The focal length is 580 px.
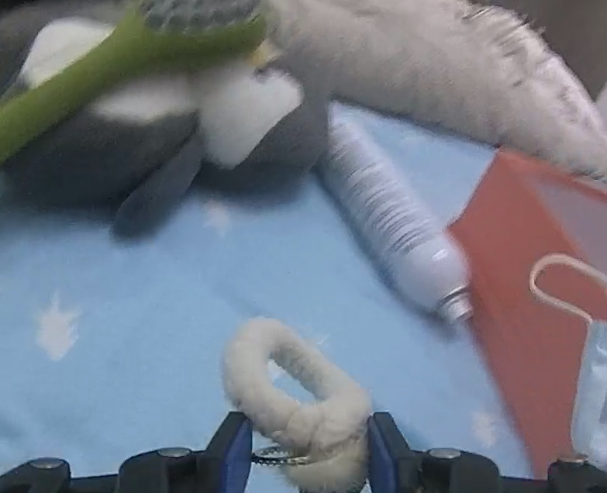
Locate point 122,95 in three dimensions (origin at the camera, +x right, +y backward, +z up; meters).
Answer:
(-0.121, -0.368, 0.102)

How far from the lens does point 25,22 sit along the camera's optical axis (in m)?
0.392

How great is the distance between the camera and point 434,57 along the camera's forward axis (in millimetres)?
727

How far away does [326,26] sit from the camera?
67.9 cm

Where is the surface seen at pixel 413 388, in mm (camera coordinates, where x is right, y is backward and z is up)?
(74, -380, -95)

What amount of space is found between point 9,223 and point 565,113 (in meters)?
1.054

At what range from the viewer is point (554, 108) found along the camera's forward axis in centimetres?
106.2

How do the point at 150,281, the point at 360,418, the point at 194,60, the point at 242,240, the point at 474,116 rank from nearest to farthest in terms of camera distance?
the point at 360,418, the point at 150,281, the point at 194,60, the point at 242,240, the point at 474,116

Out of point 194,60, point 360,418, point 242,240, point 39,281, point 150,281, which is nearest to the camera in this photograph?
point 360,418

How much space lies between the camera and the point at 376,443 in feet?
0.419

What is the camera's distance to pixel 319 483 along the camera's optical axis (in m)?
0.141

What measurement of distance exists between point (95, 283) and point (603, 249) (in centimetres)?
50.9

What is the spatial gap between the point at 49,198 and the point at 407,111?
19.87 inches

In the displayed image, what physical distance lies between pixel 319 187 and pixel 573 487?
466 millimetres

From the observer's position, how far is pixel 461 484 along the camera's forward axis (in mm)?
90

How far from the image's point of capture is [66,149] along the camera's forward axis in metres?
0.337

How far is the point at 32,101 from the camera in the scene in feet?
1.034

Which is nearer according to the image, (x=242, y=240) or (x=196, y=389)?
(x=196, y=389)

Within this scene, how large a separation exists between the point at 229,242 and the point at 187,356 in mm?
118

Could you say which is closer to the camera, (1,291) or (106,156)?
(1,291)

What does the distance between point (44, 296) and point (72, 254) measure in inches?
1.66

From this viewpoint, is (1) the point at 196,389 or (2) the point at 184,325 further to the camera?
(2) the point at 184,325

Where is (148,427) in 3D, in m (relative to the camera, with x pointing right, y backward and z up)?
(-0.080, -0.282, -0.092)
